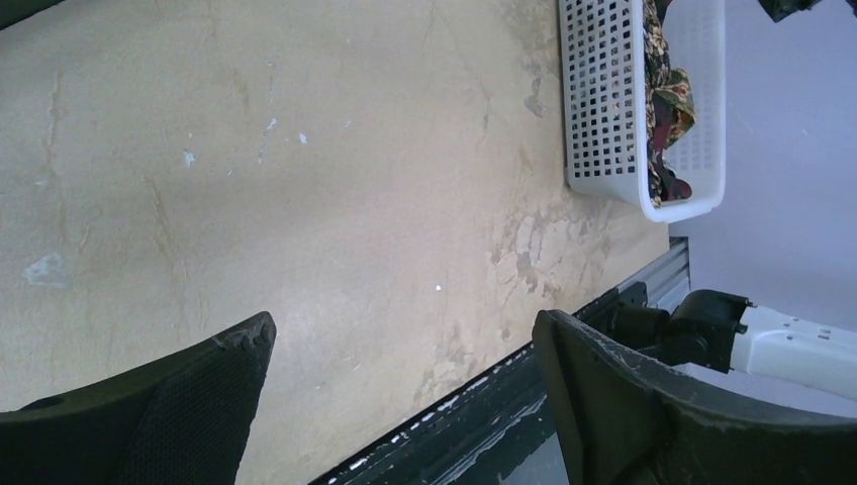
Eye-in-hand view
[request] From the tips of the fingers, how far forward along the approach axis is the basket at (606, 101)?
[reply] The basket at (606, 101): 0.318 meters.
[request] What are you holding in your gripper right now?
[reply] Nothing
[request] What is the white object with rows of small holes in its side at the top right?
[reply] A plastic basket
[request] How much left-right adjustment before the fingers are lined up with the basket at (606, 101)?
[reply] I'd say 0.180 meters to the right.
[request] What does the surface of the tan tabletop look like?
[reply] It is worn and stained, with peeling patches and small pale flecks.
